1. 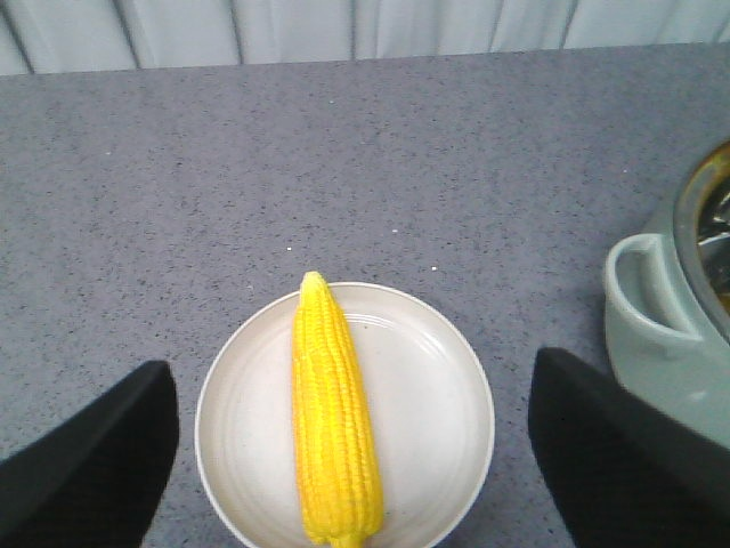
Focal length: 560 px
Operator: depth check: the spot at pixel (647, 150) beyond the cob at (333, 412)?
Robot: yes
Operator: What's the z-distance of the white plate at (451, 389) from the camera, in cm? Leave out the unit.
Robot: 39.8
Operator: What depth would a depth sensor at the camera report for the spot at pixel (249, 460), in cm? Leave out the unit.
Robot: 37.7
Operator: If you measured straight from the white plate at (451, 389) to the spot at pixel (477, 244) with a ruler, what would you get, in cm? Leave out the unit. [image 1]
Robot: 14.2
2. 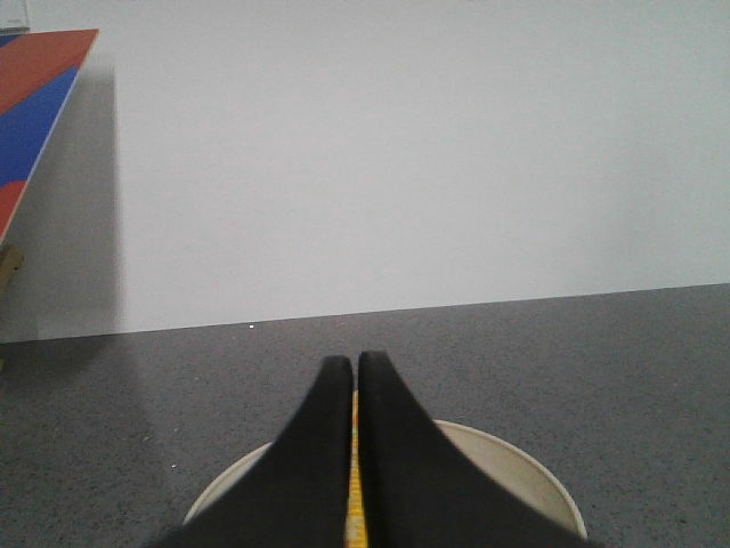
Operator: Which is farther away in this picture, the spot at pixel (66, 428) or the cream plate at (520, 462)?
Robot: spot at pixel (66, 428)
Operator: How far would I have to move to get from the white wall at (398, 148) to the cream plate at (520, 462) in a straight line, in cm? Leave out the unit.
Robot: 41.6
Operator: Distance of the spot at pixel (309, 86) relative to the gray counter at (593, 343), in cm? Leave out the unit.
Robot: 40.8
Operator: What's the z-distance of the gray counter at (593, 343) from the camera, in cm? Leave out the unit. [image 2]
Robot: 55.6
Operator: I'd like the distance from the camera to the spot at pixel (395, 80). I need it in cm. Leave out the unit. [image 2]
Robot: 64.8
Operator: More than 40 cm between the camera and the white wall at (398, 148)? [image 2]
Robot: yes
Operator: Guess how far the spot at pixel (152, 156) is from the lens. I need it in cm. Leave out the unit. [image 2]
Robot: 65.7
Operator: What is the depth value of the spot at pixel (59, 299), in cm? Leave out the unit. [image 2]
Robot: 69.1
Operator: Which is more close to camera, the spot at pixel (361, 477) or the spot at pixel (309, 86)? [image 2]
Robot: spot at pixel (361, 477)
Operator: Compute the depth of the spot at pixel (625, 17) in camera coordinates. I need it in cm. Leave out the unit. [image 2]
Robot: 64.0
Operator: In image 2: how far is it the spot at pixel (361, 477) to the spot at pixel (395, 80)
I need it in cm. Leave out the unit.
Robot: 60.6
